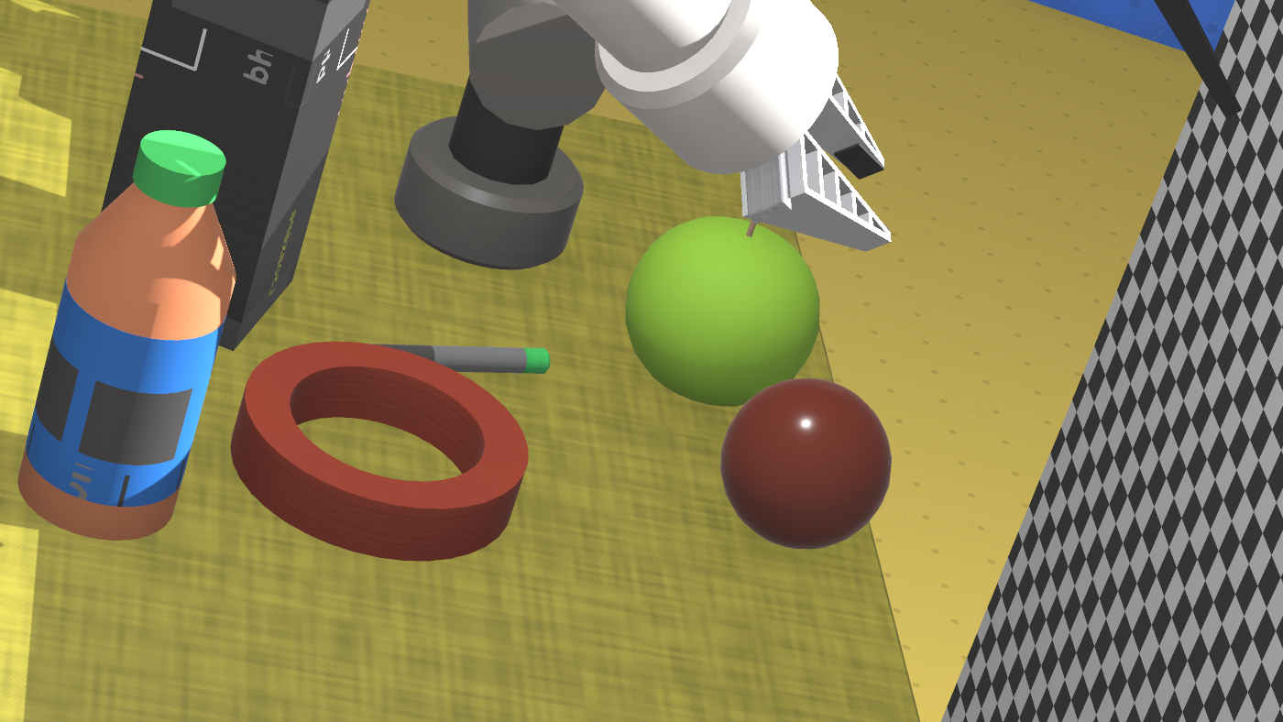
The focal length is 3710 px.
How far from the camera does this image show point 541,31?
1522 mm

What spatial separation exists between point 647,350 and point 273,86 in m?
0.201

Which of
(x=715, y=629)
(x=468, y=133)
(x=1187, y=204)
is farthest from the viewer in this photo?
(x=1187, y=204)

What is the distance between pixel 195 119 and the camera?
1419mm

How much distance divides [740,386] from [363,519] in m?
0.206

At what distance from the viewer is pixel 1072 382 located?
3149mm

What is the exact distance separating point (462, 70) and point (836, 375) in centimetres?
50.4

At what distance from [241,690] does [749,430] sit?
25.0 cm

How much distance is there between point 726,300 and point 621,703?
0.706 feet

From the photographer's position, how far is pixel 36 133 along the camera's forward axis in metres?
1.563

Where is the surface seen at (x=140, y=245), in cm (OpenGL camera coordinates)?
(-17.2, 4.0, -127.7)

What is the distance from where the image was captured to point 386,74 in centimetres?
170.2

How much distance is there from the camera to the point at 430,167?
61.65 inches

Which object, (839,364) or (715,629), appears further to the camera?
(839,364)

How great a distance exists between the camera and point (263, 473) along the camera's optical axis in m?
1.372

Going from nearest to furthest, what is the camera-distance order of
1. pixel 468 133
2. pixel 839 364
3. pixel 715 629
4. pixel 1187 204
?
pixel 715 629 → pixel 468 133 → pixel 1187 204 → pixel 839 364

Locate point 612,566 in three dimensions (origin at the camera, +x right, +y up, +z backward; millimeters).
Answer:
(-11, -78, -1408)

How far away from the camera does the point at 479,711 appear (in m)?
1.305

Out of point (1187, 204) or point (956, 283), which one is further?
point (956, 283)

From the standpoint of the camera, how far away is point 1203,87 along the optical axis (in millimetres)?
1759

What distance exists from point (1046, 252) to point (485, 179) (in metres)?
1.830

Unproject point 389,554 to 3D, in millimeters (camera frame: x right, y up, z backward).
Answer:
(-93, -72, -1368)

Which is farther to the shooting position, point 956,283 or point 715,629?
point 956,283
